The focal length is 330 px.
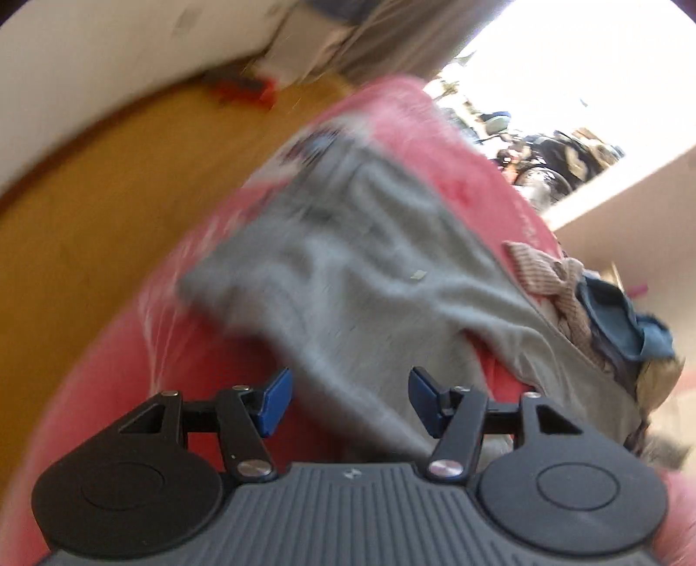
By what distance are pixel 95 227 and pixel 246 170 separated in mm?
493

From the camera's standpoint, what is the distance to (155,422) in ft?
0.25

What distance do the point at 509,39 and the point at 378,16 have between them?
1870 mm

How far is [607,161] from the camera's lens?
4.896 ft

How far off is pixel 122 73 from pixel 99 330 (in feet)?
2.37

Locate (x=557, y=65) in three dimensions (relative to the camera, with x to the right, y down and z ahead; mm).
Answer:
(1946, -2163, 2020)

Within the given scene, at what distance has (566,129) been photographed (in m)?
1.77

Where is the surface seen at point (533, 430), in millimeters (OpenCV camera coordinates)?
(44, 33, 65)

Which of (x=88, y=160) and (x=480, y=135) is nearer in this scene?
(x=88, y=160)

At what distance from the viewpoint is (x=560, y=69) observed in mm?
2034

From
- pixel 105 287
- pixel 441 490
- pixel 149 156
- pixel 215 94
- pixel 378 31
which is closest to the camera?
pixel 441 490

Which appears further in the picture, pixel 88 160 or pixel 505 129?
pixel 505 129

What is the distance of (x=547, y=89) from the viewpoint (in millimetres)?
2236

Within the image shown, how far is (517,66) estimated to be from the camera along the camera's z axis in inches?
87.19

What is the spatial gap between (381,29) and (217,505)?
1791 millimetres

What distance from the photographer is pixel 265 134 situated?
40.29 inches

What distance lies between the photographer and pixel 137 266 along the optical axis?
0.64 m

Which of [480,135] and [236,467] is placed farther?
[480,135]

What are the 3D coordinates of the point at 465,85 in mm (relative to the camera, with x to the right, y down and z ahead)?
(1008, -1852, 2322)

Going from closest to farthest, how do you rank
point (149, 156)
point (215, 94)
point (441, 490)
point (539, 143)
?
1. point (441, 490)
2. point (149, 156)
3. point (215, 94)
4. point (539, 143)

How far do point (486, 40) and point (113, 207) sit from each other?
3.19m

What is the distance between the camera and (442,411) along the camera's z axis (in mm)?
94

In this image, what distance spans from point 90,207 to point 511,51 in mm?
3343
